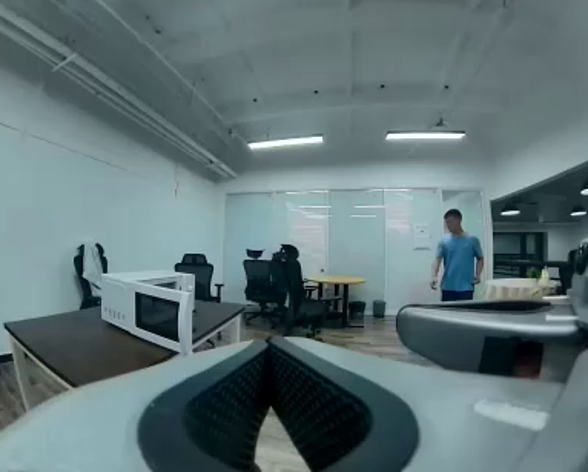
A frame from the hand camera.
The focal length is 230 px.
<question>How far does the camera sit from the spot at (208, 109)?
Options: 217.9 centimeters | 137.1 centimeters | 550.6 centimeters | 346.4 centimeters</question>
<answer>346.4 centimeters</answer>
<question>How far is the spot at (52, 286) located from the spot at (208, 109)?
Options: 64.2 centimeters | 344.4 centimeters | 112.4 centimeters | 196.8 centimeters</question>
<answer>344.4 centimeters</answer>
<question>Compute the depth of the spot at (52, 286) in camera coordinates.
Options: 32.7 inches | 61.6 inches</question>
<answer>61.6 inches</answer>
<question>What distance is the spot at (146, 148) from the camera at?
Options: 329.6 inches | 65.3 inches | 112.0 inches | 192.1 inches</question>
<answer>112.0 inches</answer>
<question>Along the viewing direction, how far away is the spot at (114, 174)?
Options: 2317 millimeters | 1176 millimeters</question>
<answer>2317 millimeters</answer>
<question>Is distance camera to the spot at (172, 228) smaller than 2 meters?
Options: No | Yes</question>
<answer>No</answer>
